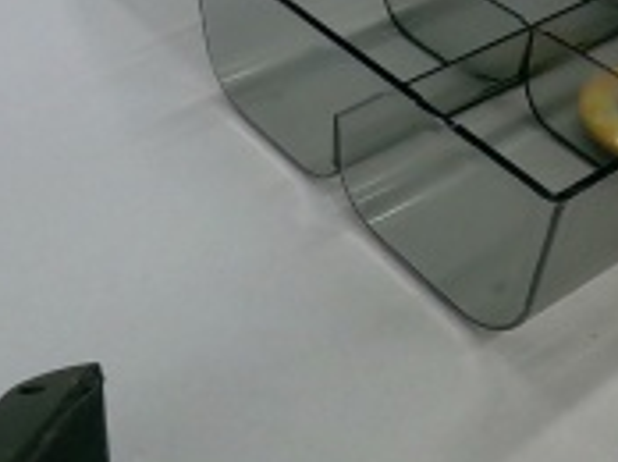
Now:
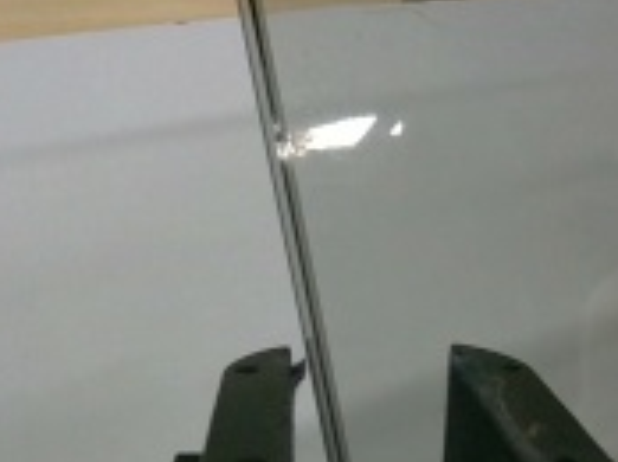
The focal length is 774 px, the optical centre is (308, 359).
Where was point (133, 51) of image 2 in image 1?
out of view
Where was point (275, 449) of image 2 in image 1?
on the gripper
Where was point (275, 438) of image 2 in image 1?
on the gripper
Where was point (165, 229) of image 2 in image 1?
out of view
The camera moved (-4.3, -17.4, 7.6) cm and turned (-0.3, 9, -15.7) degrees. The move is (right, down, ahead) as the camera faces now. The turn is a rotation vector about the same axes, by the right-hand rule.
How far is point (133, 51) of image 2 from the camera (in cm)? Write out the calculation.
Match in image 1: out of view, so can't triangulate
Depth by eye ≈ 25.6 cm
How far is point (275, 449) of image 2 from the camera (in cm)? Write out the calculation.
Match in image 1: it moves with the camera, so can't triangulate
Depth by eye ≈ 8.3 cm
